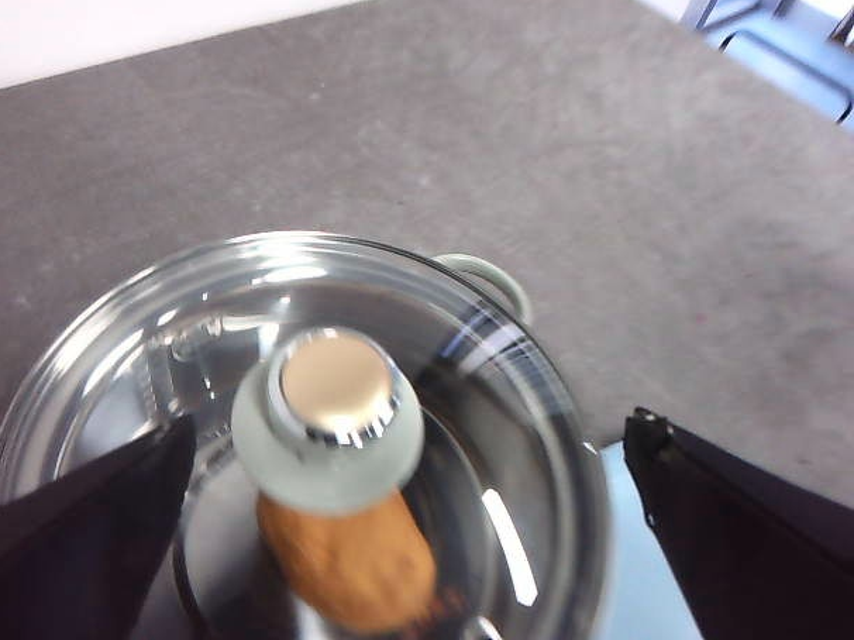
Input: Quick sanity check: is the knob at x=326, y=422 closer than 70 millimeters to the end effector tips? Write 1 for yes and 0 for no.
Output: 0
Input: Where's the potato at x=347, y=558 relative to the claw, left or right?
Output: left
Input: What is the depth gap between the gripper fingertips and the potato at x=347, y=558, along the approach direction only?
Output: around 10.6 centimeters
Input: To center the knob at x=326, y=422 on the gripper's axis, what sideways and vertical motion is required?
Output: left 3.0 centimeters, down 4.3 centimeters
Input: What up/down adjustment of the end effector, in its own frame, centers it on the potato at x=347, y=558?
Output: down 12.9 centimeters
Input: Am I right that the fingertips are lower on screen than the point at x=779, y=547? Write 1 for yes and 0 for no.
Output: 0
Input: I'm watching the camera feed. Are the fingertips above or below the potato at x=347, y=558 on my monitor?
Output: above
